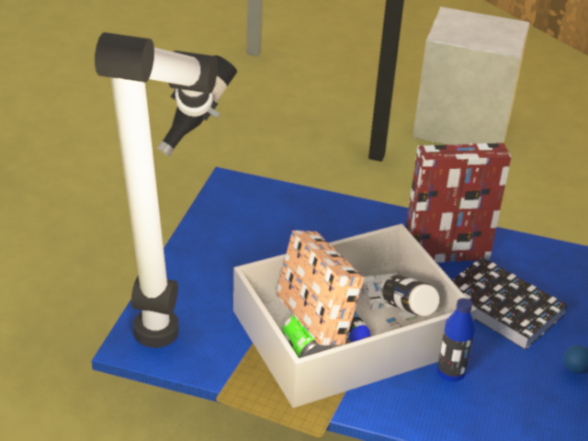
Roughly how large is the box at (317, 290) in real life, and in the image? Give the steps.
Actual size ≈ 17.5 cm
Edge pixels: (307, 331), (330, 246)
Apparent size = √((330 − 307)² + (331 − 246)²) = 88 px
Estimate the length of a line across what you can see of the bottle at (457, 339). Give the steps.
Actual size ≈ 5.5 cm
Edge pixels: (443, 336), (471, 342)
Apparent size = √((471 − 443)² + (342 − 336)²) = 29 px
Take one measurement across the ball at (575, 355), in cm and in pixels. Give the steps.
Actual size ≈ 5.3 cm
Edge pixels: (575, 345), (575, 372)
Apparent size = 372 − 345 = 27 px
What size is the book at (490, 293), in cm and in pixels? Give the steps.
Actual size ≈ 22.5 cm
Edge pixels: (459, 275), (548, 328)
Apparent size = √((548 − 459)² + (328 − 275)²) = 104 px
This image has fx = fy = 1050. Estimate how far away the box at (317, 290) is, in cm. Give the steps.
Distance from the camera = focal length × actual size / apparent size = 1050 × 17.5 / 88 = 208.8 cm
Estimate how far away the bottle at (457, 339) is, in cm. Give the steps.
Distance from the camera = focal length × actual size / apparent size = 1050 × 5.5 / 29 = 199.1 cm
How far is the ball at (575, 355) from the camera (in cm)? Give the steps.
Distance from the camera = focal length × actual size / apparent size = 1050 × 5.3 / 27 = 206.1 cm
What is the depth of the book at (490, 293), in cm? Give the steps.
Distance from the camera = focal length × actual size / apparent size = 1050 × 22.5 / 104 = 227.2 cm
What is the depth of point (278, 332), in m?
2.032
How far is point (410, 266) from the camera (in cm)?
231.1
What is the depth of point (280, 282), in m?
2.181
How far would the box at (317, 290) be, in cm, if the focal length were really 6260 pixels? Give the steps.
Distance from the camera = focal length × actual size / apparent size = 6260 × 17.5 / 88 = 1244.9 cm
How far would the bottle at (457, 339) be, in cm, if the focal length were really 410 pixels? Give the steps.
Distance from the camera = focal length × actual size / apparent size = 410 × 5.5 / 29 = 77.8 cm
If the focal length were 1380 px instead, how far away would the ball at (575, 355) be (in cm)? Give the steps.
Distance from the camera = focal length × actual size / apparent size = 1380 × 5.3 / 27 = 270.9 cm
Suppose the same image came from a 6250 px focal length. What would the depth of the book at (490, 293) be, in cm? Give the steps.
Distance from the camera = focal length × actual size / apparent size = 6250 × 22.5 / 104 = 1352.2 cm
